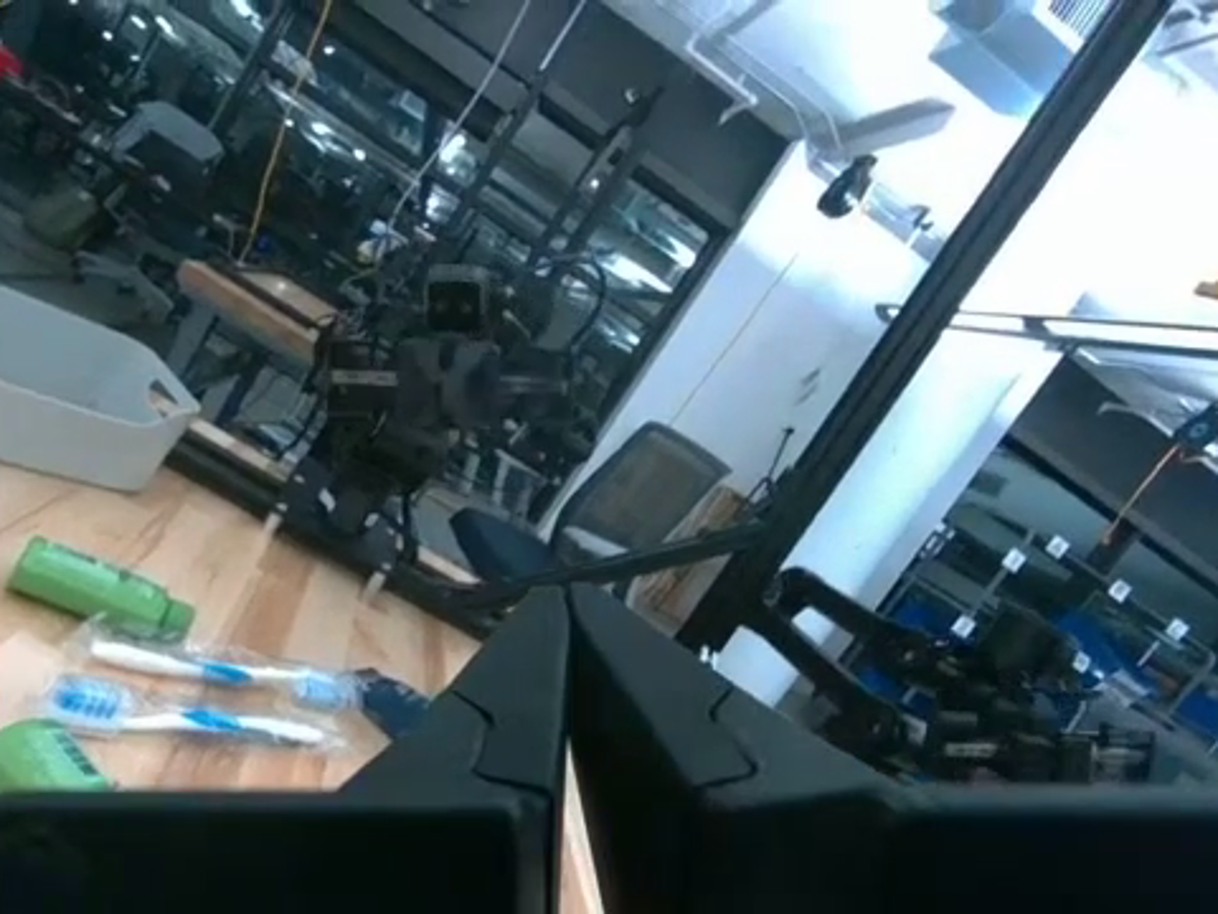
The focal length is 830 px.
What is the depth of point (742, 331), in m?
4.527
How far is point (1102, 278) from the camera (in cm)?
330.8
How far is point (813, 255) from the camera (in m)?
4.480
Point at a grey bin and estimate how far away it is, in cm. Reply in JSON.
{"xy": [46, 410], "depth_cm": 55.0}
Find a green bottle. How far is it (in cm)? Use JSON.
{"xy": [59, 575], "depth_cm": 43.9}
